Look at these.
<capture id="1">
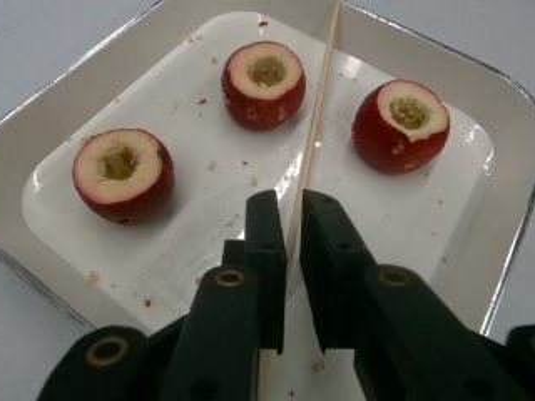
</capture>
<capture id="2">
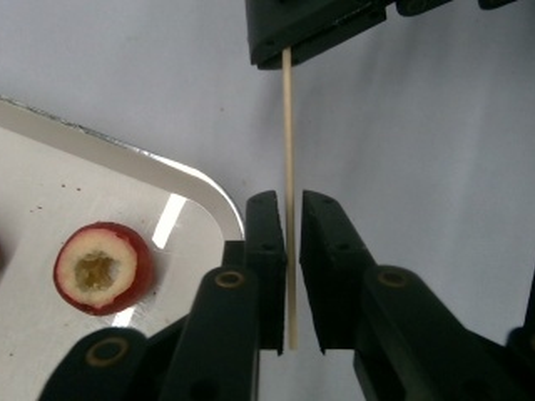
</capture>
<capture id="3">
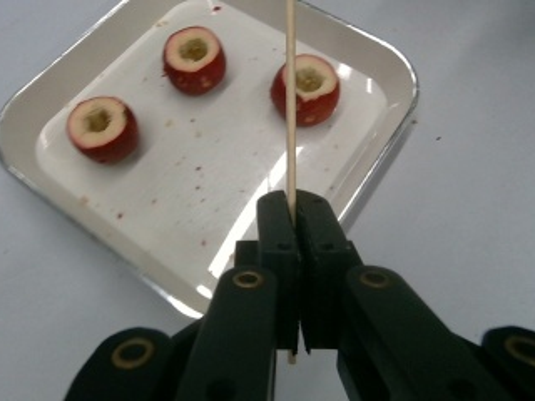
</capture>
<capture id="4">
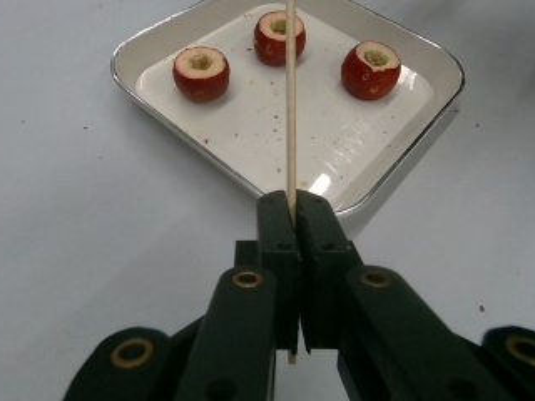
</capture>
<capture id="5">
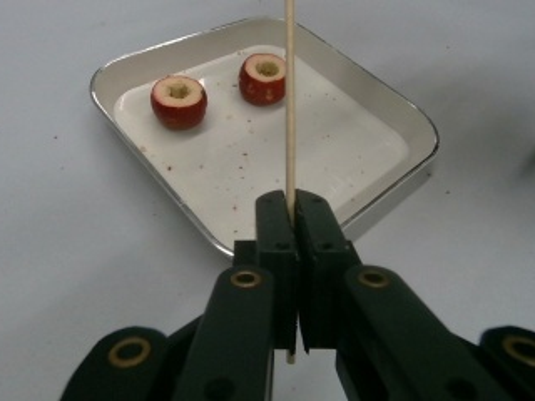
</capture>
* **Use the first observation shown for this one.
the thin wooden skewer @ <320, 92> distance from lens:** 145 mm
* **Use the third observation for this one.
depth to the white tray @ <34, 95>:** 163 mm
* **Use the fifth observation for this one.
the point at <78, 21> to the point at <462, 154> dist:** 268 mm
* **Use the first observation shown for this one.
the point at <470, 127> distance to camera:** 145 mm
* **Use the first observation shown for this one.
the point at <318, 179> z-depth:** 129 mm
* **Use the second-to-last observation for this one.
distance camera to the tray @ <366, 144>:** 189 mm
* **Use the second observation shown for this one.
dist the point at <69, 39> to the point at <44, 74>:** 19 mm
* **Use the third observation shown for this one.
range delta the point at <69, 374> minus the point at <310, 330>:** 55 mm
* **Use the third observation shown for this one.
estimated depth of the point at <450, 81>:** 191 mm
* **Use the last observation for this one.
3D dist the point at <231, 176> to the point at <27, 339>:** 108 mm
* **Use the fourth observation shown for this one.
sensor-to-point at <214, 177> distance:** 171 mm
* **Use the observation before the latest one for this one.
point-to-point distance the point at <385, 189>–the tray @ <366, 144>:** 27 mm
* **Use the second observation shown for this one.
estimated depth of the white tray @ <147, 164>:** 130 mm
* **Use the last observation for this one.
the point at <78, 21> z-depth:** 243 mm
